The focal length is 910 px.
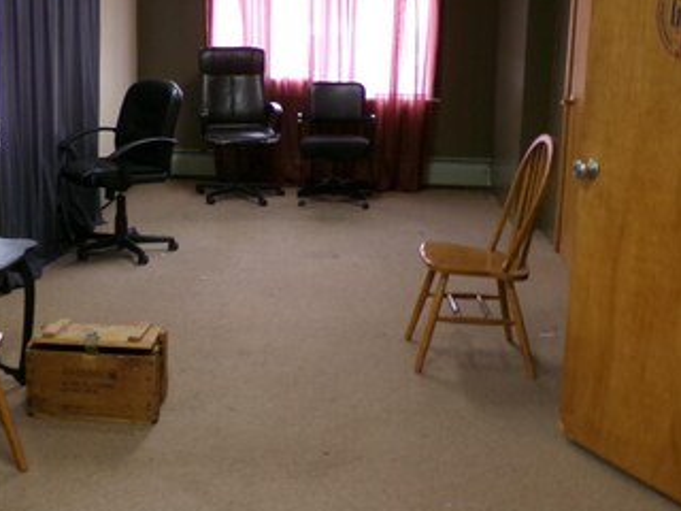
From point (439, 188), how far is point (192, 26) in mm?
2324

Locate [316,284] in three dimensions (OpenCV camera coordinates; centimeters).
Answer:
(-13, 14, 461)

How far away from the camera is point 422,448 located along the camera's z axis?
2957mm

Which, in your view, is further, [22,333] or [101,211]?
[101,211]

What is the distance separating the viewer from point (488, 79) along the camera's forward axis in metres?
7.14

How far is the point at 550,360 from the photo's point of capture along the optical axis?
147 inches

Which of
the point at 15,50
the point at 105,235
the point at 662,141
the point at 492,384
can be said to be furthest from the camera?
the point at 105,235

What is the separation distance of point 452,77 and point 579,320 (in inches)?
178

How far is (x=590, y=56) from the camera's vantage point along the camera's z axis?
2796 mm

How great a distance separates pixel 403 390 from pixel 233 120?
3.66 meters

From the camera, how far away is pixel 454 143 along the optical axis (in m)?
7.28

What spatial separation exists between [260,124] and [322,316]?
2842 millimetres

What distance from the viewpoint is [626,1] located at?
263cm

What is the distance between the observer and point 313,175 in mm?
7152

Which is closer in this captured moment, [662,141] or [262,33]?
[662,141]

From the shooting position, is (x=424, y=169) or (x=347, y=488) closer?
(x=347, y=488)

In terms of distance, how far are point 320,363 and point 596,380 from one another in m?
1.09

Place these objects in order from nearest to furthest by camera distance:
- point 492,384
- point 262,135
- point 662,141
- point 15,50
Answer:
point 662,141
point 492,384
point 15,50
point 262,135

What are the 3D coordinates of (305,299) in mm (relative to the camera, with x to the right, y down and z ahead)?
(-173, 204, 4368)

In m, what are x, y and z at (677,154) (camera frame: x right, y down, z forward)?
(0.89, -0.28, 2.55)

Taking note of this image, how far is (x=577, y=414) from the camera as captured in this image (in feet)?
9.81

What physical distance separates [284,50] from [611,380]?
477cm

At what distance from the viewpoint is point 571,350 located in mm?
2980
